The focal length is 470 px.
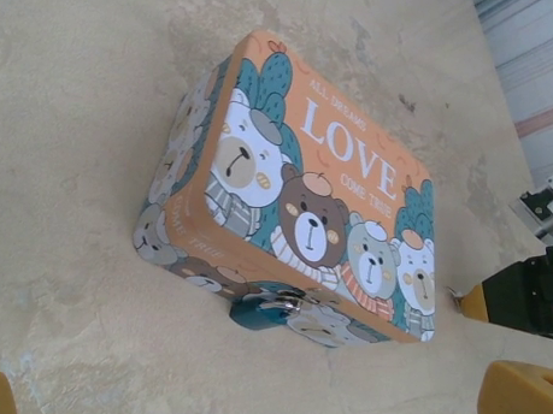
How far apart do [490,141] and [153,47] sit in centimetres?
51.9

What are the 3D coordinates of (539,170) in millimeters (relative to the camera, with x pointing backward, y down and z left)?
(-790, -59, -422)

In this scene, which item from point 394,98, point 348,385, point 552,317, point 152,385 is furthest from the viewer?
point 394,98

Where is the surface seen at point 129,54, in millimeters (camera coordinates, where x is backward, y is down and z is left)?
(-287, -95, 92)

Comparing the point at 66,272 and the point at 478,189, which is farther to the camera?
the point at 478,189

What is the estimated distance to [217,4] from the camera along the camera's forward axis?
0.36 m

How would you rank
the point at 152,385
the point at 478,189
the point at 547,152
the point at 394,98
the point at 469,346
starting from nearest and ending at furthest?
the point at 152,385 → the point at 469,346 → the point at 394,98 → the point at 478,189 → the point at 547,152

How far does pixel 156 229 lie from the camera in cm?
23.0

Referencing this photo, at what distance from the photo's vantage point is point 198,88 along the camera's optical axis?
0.28m

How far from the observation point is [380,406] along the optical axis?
34.5 cm

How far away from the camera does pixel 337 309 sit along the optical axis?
256 millimetres

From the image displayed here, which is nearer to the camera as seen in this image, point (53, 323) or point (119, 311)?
point (53, 323)

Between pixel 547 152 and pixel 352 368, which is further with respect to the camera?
pixel 547 152

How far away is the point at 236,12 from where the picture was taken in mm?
373

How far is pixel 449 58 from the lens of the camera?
65.8 centimetres

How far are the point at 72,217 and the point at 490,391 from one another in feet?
0.66

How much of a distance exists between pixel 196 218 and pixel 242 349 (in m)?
0.11

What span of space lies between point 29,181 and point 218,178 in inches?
3.80

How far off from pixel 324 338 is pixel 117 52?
8.81 inches

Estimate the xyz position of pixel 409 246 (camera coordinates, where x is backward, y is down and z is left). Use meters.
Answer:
(-0.298, 0.024, -0.081)

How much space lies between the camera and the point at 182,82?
311 mm

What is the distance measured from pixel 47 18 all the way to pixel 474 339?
17.73 inches

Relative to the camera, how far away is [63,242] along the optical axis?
0.733 ft
